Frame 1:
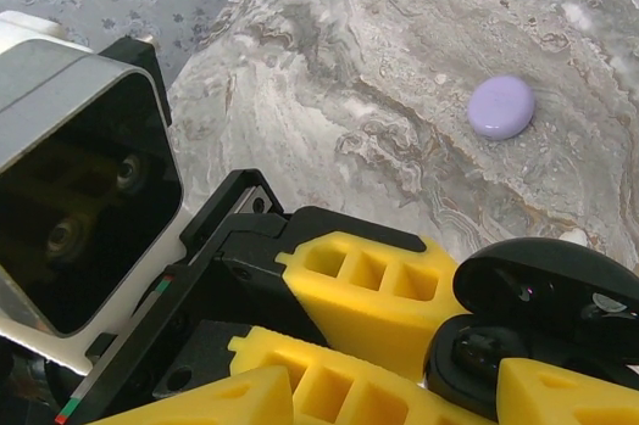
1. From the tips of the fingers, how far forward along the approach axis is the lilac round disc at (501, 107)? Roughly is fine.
approximately 274 millimeters
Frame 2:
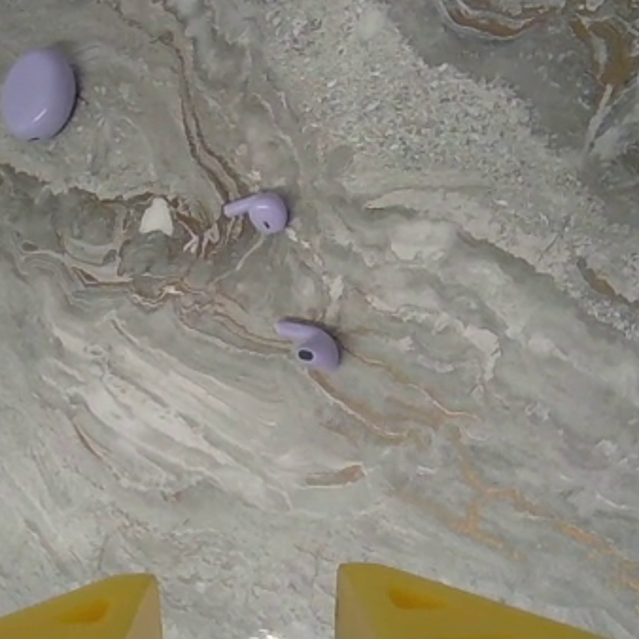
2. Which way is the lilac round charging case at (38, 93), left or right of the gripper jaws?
left
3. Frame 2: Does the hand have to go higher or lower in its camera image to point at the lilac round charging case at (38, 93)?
up
